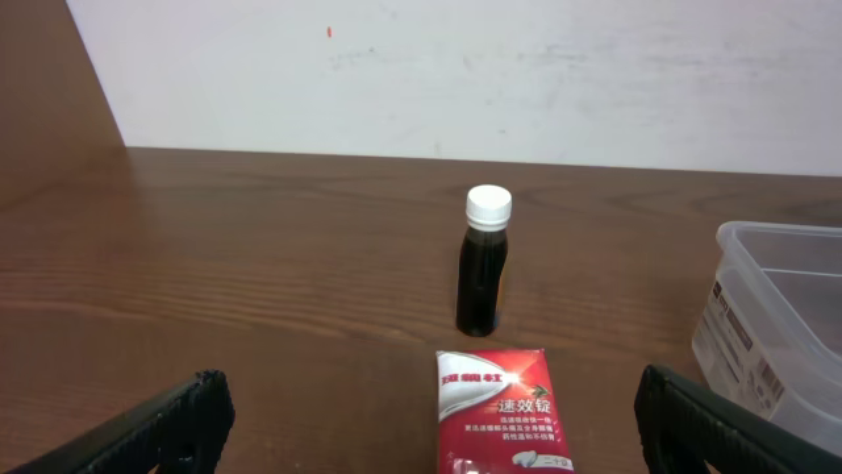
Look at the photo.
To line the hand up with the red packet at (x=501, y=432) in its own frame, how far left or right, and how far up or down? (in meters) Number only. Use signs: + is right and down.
+0.041, +0.119
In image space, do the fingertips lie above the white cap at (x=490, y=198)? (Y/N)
N
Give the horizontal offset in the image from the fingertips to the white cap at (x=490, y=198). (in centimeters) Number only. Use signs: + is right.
+4.3
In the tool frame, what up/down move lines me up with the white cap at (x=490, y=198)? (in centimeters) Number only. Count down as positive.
+2.8
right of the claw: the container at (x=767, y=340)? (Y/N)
Y
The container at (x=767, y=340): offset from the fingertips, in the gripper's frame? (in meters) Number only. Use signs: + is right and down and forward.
+0.186, +0.078, +0.111
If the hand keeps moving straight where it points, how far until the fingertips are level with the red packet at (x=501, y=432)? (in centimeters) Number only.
8.6
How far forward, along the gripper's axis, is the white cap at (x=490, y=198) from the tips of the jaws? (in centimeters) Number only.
19.3
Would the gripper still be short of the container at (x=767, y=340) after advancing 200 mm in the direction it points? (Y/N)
N
